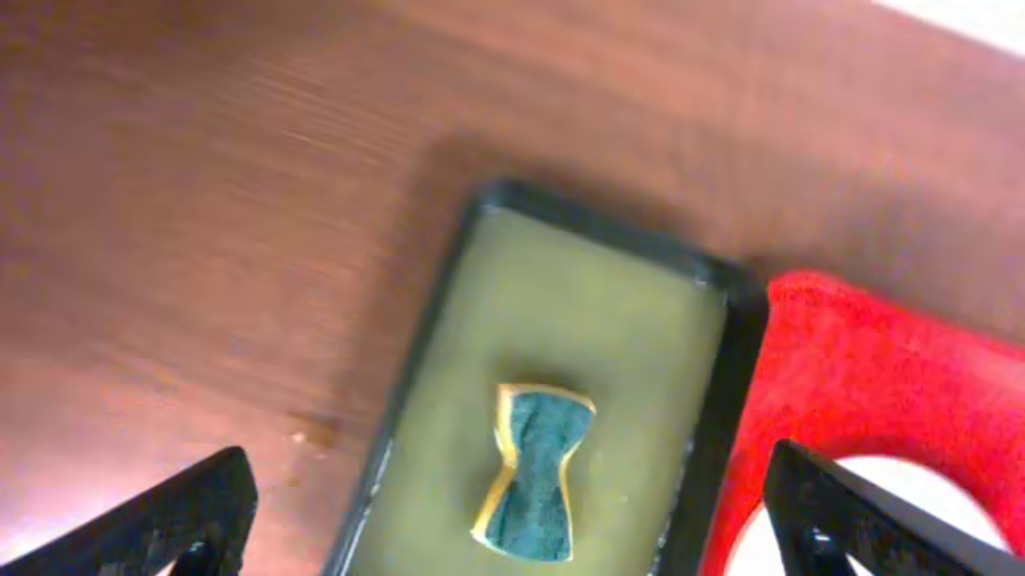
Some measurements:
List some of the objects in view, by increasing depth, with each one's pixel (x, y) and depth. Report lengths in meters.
1. black tray: [681, 548], 0.298 m
2. red cloth: [843, 372], 0.341 m

